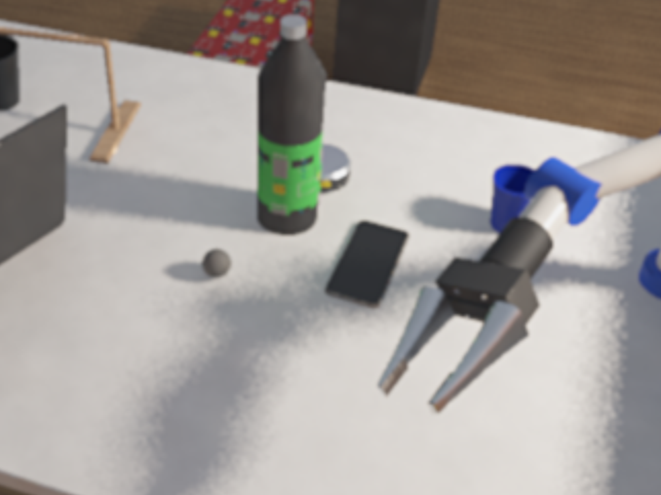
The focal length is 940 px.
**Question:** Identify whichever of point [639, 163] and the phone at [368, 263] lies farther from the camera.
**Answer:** the phone at [368, 263]

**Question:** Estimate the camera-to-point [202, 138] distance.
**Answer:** approximately 1.47 m

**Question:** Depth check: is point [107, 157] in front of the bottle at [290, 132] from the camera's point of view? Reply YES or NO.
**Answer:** NO

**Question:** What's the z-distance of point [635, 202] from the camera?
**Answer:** approximately 1.41 m

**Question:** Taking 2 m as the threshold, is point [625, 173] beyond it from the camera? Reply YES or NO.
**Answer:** NO

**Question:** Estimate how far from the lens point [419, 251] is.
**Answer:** approximately 1.31 m

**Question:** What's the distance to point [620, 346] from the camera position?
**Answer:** approximately 1.20 m

